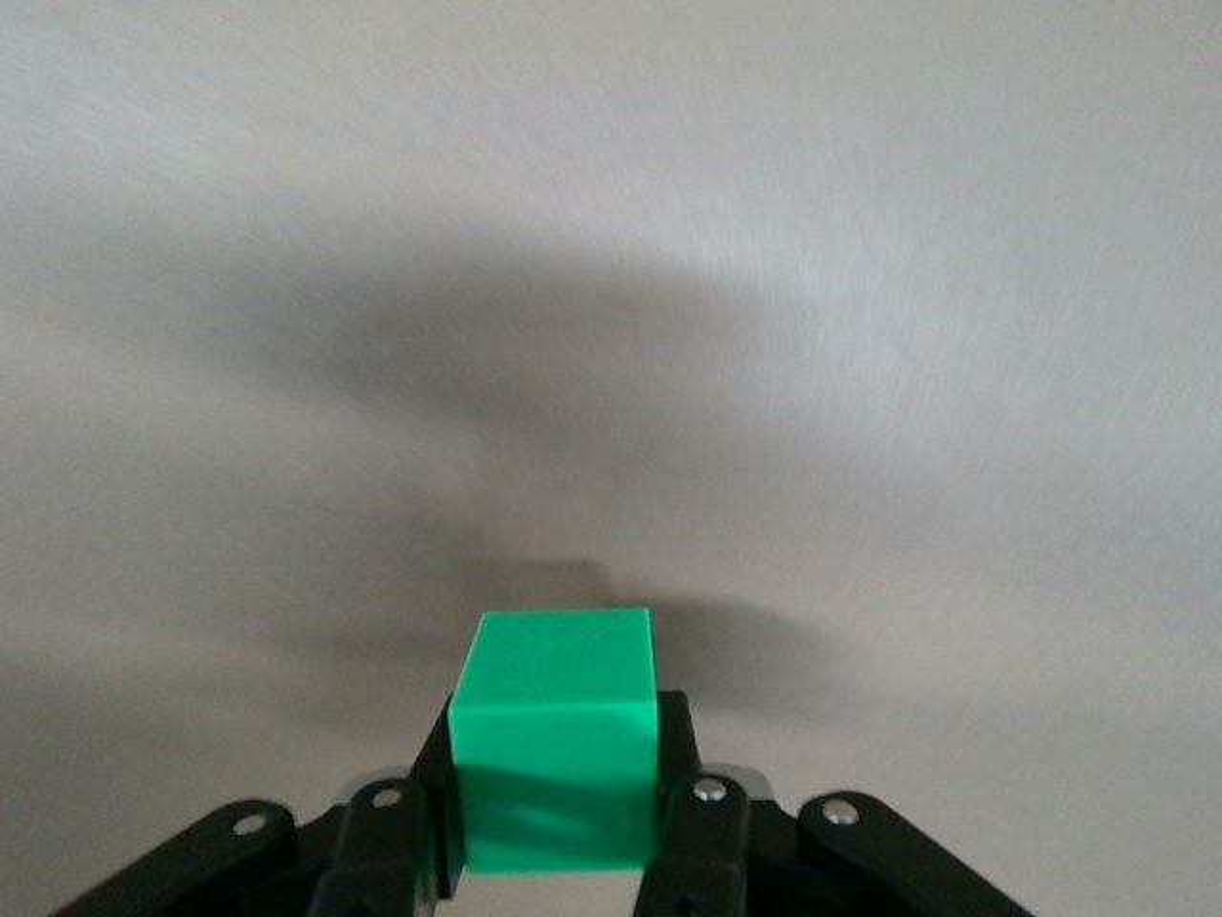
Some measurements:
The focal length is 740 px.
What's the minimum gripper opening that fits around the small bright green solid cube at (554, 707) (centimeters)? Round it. 3
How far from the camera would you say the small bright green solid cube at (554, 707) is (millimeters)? 125
